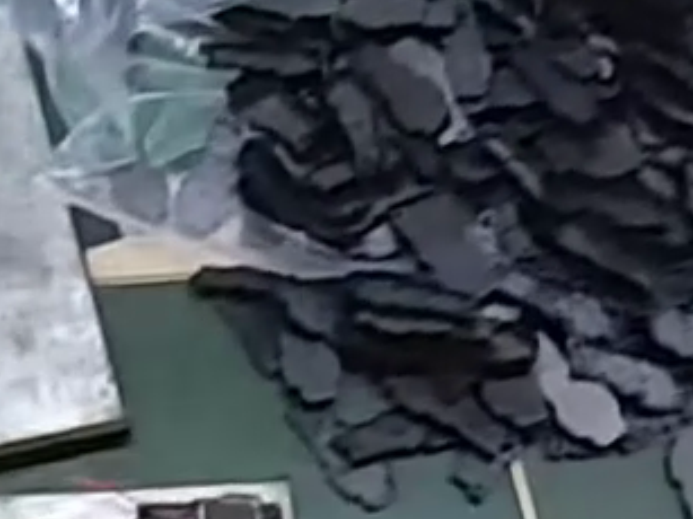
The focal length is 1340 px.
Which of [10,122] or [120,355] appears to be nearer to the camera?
[120,355]

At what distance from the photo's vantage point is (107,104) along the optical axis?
0.389 meters

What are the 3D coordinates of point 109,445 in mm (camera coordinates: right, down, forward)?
(-65, 51, 361)

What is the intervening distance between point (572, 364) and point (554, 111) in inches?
3.39

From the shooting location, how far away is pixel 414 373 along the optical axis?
381 mm

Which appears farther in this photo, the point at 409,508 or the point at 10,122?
the point at 10,122

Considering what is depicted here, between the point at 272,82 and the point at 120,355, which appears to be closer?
the point at 120,355

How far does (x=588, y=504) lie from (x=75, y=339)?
0.149 m

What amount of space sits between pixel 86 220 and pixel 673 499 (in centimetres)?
18.8

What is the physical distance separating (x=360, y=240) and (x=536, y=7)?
0.115 m

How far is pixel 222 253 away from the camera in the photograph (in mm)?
399

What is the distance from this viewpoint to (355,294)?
38.6 cm

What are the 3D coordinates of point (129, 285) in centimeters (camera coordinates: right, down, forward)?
(-6.4, 0.8, 39.3)

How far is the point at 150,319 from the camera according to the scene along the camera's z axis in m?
0.388

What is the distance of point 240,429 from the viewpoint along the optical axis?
36.9cm

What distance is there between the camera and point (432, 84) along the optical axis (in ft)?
1.393

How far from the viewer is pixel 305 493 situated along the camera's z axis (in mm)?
360

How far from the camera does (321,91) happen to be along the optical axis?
16.94 inches

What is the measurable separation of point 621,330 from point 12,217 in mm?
183

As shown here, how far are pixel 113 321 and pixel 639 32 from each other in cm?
21.6

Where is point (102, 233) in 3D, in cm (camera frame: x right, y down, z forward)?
(-7.4, -0.8, 40.2)
